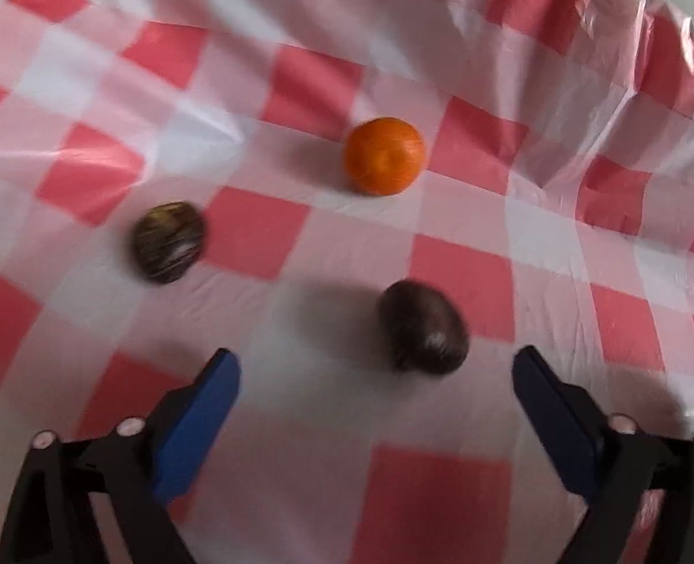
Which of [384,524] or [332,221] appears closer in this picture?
[384,524]

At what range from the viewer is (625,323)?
16.3cm

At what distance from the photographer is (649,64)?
12.3 centimetres

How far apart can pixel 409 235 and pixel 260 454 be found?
0.421 ft

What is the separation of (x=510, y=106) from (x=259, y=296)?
7.03 inches

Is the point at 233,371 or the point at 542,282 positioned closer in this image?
the point at 233,371

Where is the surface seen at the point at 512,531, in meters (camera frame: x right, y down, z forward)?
(0.059, 0.096, 0.099)

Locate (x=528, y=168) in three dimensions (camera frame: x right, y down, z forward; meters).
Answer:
(0.122, -0.075, 0.210)

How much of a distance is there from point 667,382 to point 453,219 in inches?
6.62

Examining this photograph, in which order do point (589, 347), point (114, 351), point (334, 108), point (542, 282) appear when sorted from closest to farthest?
point (114, 351) → point (589, 347) → point (542, 282) → point (334, 108)

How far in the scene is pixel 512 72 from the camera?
16.1 centimetres

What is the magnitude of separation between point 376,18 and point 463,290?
0.520 ft

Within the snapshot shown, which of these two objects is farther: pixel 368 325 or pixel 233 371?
pixel 368 325

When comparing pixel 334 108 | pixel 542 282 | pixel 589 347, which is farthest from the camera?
pixel 334 108

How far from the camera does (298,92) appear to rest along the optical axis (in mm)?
201

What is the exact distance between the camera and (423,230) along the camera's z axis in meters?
0.188

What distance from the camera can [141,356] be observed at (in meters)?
0.128

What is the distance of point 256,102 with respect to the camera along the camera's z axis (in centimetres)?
20.6

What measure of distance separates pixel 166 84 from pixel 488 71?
0.197 m

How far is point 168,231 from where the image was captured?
142 millimetres

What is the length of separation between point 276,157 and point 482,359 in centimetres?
16.4

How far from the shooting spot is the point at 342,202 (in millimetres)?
195

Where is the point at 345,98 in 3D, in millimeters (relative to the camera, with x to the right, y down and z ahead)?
(-3, -114, 201)
